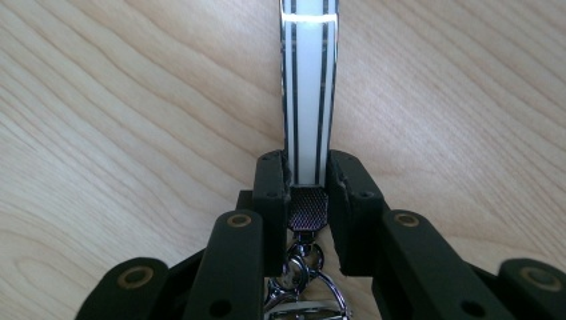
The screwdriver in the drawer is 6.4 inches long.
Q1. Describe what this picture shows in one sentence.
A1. A black gripper holds a white strip with dark stripes and shiny metal rings at one end, above a light wood-grain surface.

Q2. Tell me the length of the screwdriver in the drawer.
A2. 6.4 inches

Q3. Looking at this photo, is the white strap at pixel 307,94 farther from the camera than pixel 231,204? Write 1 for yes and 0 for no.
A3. 0

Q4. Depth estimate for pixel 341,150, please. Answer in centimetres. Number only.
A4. 10.7

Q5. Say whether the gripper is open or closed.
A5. The gripper is closed on an object.

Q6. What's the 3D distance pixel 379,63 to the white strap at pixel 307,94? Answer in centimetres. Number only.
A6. 4.2

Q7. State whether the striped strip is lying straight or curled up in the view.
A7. It looks straight.

